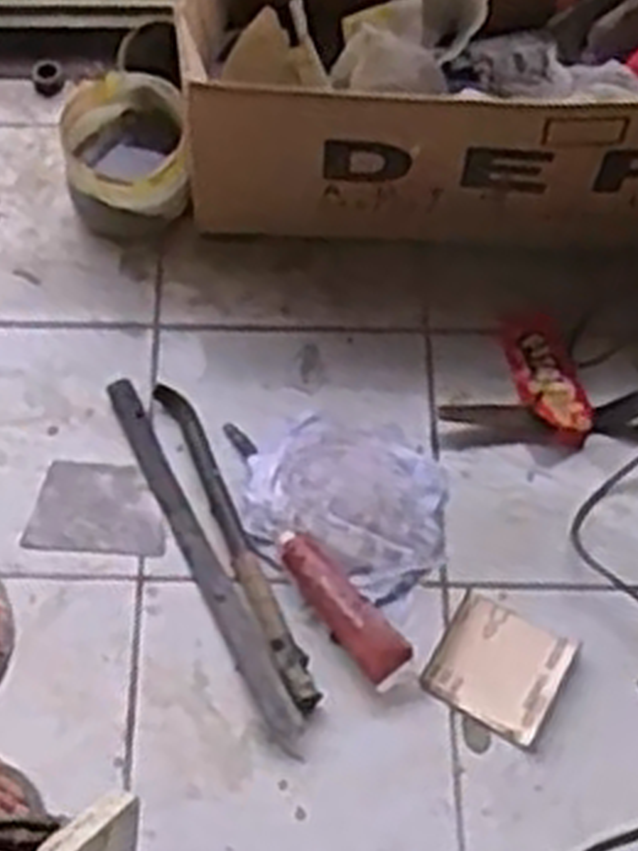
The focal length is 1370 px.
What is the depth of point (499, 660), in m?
1.321
